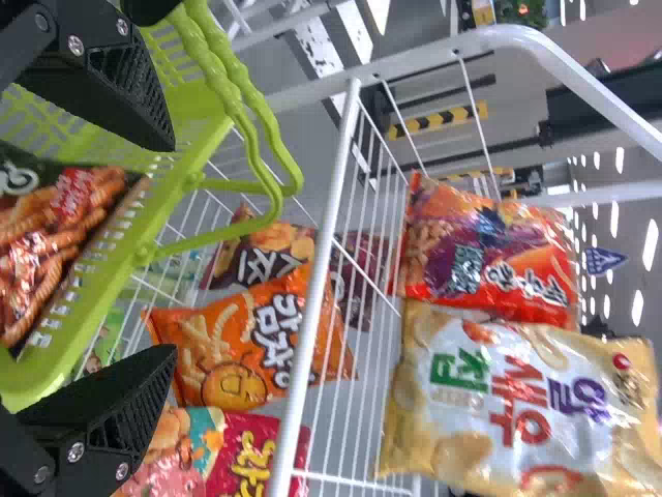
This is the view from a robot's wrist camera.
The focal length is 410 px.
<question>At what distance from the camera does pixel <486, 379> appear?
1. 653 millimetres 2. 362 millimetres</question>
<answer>2.</answer>
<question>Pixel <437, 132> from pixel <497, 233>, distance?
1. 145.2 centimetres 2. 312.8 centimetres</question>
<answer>2.</answer>
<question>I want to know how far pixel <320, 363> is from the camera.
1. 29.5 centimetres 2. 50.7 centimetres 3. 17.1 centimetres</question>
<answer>2.</answer>
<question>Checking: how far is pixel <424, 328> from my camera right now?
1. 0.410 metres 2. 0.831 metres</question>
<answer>1.</answer>
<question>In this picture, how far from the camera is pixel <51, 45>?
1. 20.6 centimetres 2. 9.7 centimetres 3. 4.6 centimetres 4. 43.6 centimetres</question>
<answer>2.</answer>
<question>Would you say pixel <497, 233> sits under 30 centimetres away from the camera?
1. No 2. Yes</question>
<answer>1.</answer>
